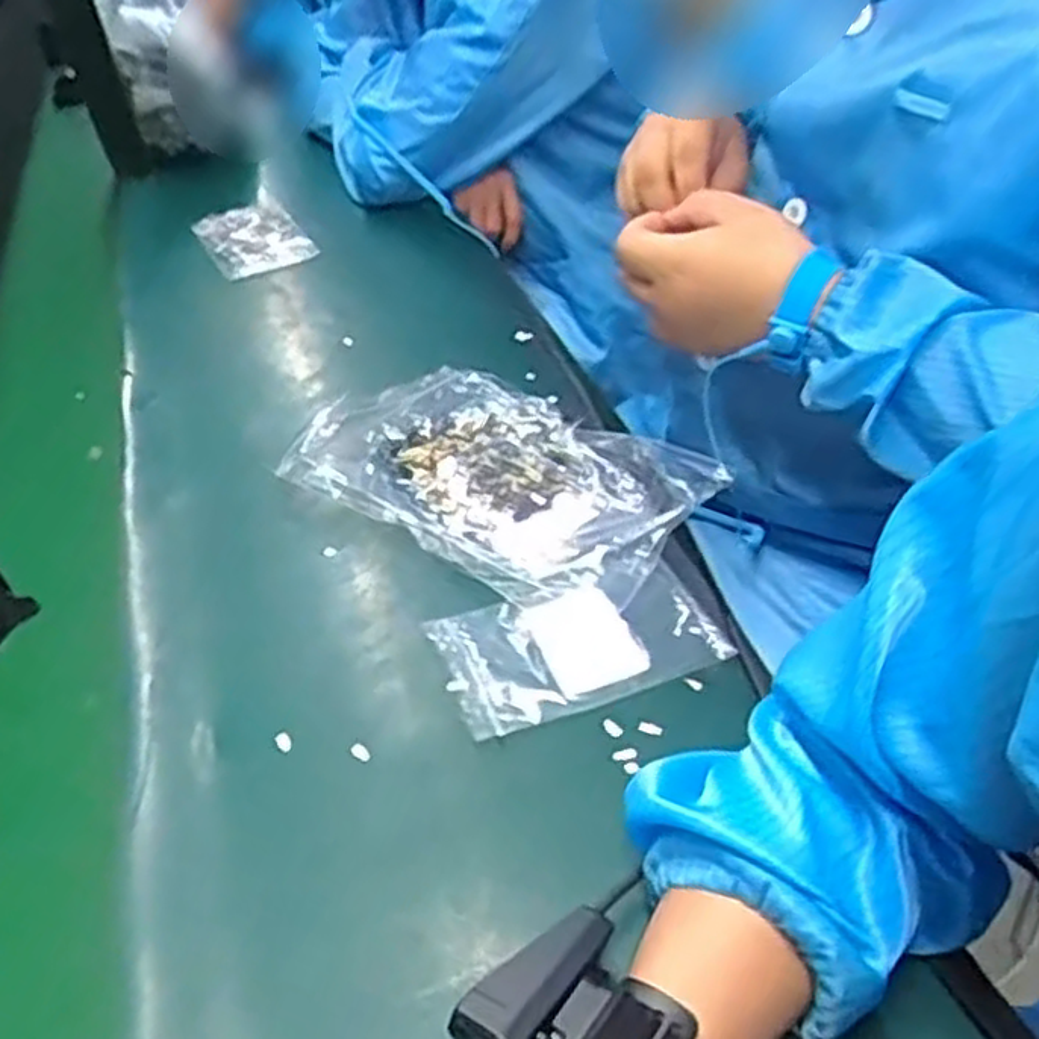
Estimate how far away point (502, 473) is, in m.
0.652
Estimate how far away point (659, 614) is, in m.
0.544
